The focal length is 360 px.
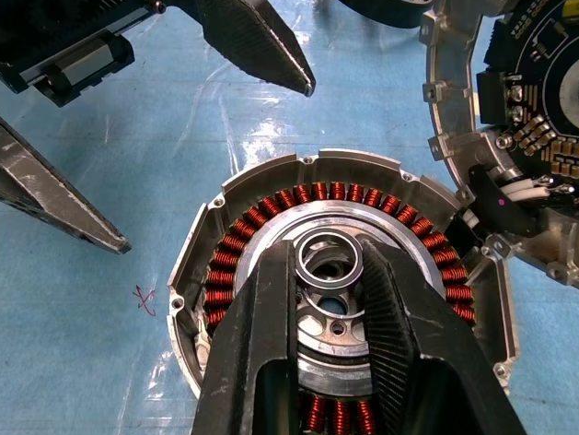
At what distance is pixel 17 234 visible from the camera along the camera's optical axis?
0.496 ft

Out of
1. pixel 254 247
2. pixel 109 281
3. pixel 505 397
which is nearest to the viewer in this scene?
pixel 505 397

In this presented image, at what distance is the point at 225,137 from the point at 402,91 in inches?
4.27

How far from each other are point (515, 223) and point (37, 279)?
167 millimetres

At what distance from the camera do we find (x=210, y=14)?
12.2 centimetres

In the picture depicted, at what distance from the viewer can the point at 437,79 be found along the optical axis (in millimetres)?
110

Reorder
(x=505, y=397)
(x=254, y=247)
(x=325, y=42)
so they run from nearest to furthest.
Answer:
(x=505, y=397)
(x=254, y=247)
(x=325, y=42)

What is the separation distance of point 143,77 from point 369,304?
194 mm

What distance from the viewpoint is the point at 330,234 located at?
107mm

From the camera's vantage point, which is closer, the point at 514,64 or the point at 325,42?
the point at 514,64

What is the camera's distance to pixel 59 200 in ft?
0.282

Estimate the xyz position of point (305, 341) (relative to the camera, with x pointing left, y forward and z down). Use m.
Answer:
(-0.004, 0.092, 0.031)

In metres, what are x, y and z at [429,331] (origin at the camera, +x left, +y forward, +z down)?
(-0.024, 0.062, 0.019)

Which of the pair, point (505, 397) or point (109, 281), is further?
point (109, 281)

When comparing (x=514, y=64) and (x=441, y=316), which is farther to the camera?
(x=514, y=64)

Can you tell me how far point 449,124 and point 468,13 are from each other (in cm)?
3.0

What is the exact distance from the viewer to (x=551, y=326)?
0.134 metres

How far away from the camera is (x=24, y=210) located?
0.092 m

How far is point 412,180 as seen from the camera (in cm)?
12.7

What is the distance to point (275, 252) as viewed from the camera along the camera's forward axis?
0.090m

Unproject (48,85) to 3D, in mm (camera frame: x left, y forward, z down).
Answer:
(84, 126, -46)

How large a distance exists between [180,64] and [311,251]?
17.2cm

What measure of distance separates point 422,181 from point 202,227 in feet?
0.249
